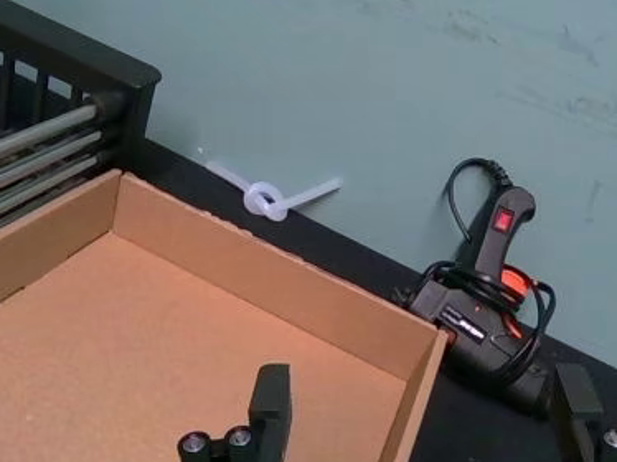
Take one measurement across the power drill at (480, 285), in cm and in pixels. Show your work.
Actual size: about 13.3 cm
Edges: (474, 382), (489, 160)
Size in pixels = sqrt((489 - 474)^2 + (382 - 160)^2) = 223 px
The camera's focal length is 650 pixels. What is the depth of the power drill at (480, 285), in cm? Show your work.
Distance = focal length * actual size / size in pixels = 650 * 13.3 / 223 = 38.8 cm
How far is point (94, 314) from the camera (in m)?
0.315
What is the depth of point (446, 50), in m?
0.388
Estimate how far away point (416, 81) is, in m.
0.400
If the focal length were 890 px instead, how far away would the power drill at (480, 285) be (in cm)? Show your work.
Distance = focal length * actual size / size in pixels = 890 * 13.3 / 223 = 53.1 cm
